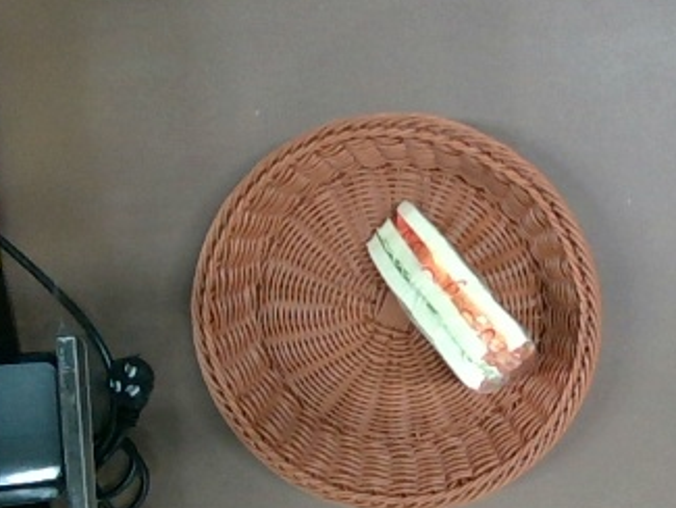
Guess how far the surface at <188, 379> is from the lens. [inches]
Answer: 26.1 in.
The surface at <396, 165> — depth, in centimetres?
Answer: 58.9 cm.
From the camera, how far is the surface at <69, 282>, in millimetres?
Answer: 667 mm.
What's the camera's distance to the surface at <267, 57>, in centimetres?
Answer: 61.4 cm.
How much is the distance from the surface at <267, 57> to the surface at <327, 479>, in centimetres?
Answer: 31.7 cm.
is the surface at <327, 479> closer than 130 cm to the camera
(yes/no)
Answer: Yes.
